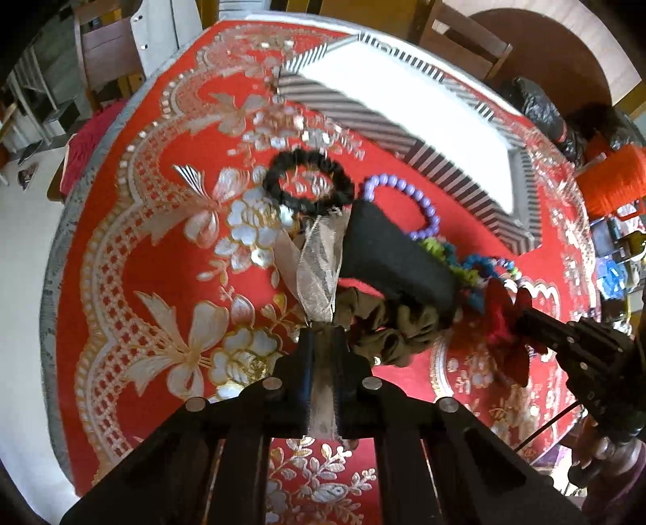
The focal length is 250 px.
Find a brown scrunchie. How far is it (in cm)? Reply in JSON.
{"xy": [393, 330], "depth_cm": 14.3}
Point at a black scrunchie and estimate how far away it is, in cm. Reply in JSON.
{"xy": [286, 161], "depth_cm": 17.7}
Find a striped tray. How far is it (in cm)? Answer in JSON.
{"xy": [517, 228], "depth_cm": 19.9}
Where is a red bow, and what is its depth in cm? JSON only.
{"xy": [508, 347], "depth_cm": 14.0}
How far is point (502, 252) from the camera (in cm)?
22.5
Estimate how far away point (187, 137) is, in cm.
17.1
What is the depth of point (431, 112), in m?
0.26
